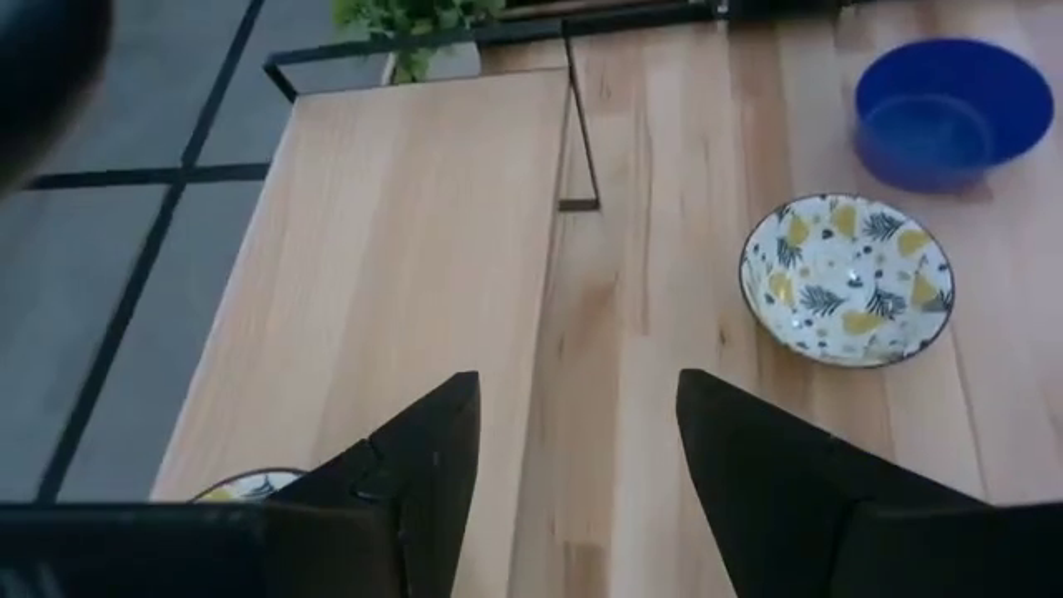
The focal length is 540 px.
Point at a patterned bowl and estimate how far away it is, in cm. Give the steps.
Position in the image: (846, 278)
Opposite edges: (847, 195), (847, 366)
Size in the image = 366 - 195 = 171 px
Physical size ~ 11.6 cm
Depth = focal length * physical size / size in the image = 540 * 11.6 / 171 = 36.6 cm
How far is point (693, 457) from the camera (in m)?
0.098
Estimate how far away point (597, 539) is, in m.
0.363
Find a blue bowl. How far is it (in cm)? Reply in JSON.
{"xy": [952, 110], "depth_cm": 42.9}
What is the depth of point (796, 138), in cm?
45.6
